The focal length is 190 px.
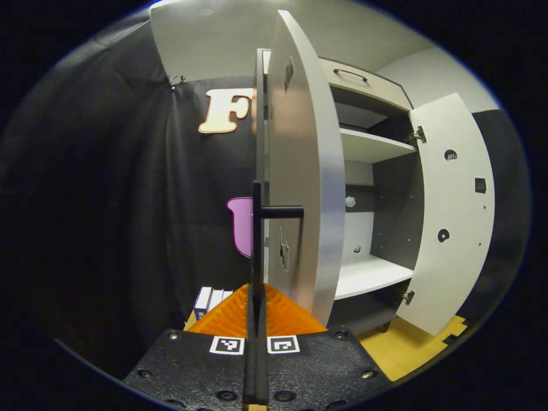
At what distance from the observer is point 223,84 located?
1.283ft

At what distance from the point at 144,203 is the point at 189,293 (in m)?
0.28

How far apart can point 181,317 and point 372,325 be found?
1.556ft

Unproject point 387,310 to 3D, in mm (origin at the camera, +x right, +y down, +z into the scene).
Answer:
(253, 250, 274)

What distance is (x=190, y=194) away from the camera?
0.39m

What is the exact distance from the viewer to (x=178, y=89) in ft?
1.22

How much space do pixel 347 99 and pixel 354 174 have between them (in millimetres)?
188

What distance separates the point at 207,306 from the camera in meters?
0.22

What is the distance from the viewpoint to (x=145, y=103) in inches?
10.44

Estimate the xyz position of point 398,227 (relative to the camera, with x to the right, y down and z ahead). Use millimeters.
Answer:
(248, 47, 298)

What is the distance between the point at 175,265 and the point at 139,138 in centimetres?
34.5

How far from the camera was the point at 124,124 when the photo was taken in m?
0.23

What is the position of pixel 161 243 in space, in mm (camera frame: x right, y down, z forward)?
(-256, 99, 352)

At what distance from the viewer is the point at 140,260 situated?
0.29 meters

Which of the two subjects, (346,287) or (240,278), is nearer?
(346,287)

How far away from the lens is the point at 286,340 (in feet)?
0.20

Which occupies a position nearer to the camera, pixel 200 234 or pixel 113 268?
pixel 113 268

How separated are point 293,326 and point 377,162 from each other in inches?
15.85

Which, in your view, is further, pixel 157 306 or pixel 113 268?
pixel 157 306

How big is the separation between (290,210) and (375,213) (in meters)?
0.34

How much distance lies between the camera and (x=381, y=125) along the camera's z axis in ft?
1.02
